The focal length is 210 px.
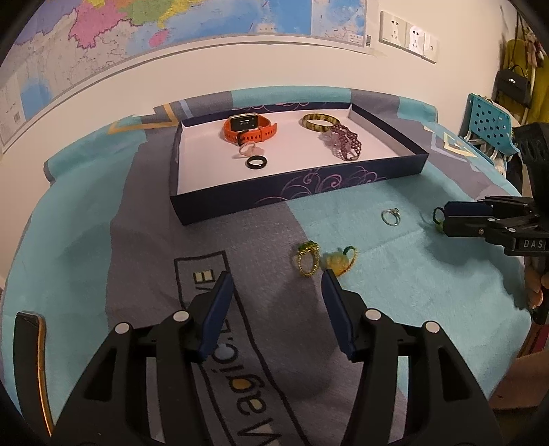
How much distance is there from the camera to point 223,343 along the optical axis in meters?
0.102

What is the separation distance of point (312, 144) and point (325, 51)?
253 millimetres

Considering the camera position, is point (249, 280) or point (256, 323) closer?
point (256, 323)

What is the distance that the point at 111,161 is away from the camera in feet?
0.851

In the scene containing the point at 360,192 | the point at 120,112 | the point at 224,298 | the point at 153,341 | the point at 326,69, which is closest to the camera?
the point at 153,341

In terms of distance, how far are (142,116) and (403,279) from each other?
0.427 metres

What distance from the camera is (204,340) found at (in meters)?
0.067

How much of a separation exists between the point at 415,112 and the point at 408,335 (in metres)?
0.630

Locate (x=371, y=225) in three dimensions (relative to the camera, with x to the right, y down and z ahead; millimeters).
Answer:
(82, 4, 170)

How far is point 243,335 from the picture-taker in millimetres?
110

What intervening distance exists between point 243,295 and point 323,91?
0.408 meters

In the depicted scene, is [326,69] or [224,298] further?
[326,69]

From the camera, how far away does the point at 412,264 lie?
0.142 m

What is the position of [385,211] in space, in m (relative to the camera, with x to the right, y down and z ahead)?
(0.104, -0.009, 0.182)

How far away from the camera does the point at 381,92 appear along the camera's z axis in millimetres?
406

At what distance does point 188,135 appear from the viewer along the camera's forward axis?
0.897 feet

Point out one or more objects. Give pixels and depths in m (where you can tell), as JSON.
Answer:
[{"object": "black ring", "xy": [257, 162]}, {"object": "yellow charm ring", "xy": [338, 261]}, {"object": "silver ring", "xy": [390, 216]}, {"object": "orange watch", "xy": [250, 131], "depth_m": 0.244}, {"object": "blue perforated chair", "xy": [487, 123]}, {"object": "mottled bangle", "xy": [320, 121]}]

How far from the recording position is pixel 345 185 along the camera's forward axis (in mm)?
199
